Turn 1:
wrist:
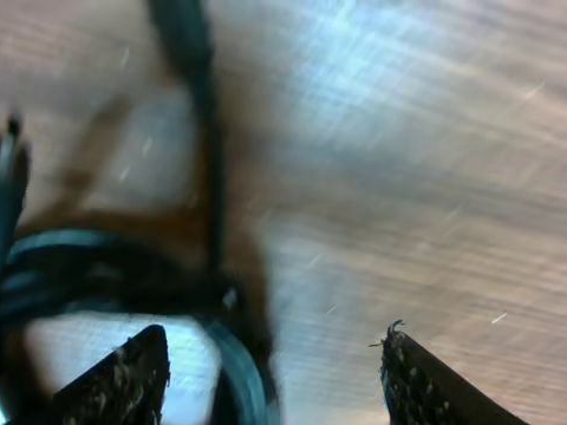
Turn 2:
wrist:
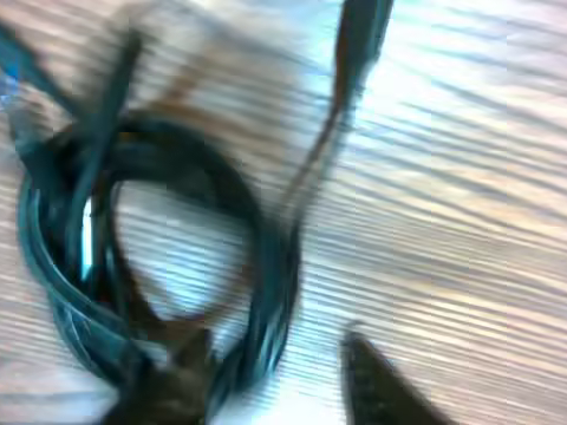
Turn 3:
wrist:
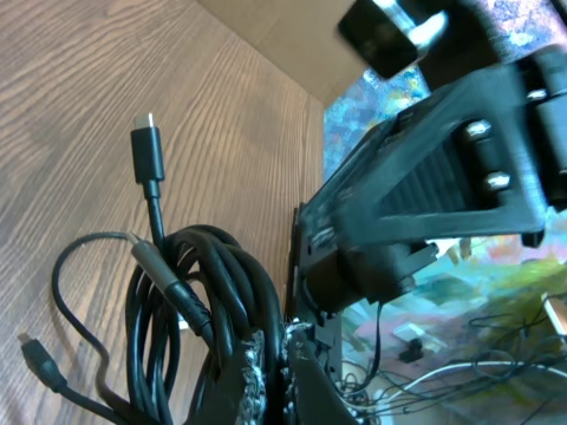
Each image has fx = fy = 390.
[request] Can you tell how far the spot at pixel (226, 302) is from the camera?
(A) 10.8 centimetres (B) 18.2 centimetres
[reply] A
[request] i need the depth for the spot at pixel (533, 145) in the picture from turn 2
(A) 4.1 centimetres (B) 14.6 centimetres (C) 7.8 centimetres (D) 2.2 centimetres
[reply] B
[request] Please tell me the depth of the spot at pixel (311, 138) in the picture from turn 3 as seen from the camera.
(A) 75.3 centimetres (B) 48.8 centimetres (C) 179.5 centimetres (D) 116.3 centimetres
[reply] A
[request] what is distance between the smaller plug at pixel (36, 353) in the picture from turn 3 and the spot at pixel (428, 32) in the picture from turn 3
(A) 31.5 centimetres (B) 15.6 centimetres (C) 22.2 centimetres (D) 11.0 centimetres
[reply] A
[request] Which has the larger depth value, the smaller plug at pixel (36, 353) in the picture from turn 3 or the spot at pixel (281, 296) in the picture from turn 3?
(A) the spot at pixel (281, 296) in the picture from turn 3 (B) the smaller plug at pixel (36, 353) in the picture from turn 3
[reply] A
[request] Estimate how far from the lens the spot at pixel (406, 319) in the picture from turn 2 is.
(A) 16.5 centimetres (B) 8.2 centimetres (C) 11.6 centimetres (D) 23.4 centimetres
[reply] A
